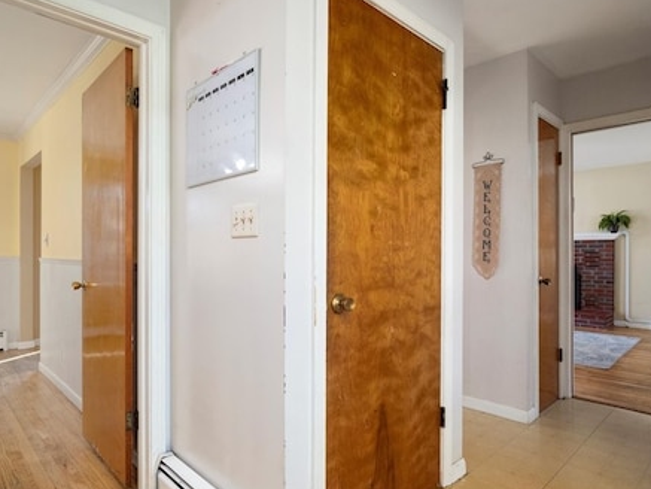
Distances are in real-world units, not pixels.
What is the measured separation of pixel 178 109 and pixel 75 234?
1.62 meters

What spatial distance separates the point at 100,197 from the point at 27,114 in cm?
260

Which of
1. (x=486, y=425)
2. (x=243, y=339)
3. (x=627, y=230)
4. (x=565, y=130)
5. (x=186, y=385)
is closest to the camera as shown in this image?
(x=243, y=339)

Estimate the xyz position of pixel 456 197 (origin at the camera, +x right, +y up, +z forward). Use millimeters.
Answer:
(610, 215, 2020)

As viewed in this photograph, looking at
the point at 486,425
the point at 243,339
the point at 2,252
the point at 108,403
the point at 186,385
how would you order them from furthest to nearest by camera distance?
1. the point at 2,252
2. the point at 486,425
3. the point at 108,403
4. the point at 186,385
5. the point at 243,339

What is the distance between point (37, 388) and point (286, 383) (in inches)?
116

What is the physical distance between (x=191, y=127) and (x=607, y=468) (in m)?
2.53

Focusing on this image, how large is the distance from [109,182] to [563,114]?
314cm

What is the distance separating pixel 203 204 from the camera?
163cm

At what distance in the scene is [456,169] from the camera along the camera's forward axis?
2025 millimetres

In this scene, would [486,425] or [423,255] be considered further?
[486,425]

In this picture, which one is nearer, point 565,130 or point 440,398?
point 440,398

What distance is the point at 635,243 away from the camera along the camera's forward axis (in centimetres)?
641

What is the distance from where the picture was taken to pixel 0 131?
4458 millimetres

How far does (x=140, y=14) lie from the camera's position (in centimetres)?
180

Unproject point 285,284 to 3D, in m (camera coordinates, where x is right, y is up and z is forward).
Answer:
(-0.12, -0.12, 1.29)

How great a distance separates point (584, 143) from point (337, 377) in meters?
5.20

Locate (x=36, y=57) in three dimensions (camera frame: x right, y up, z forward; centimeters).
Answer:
(-190, 122, 282)

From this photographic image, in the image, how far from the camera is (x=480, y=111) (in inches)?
118

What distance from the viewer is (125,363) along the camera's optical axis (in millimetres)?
1857

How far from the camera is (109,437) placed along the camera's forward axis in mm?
2011

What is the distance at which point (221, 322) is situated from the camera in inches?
59.9

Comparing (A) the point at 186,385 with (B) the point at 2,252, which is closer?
(A) the point at 186,385
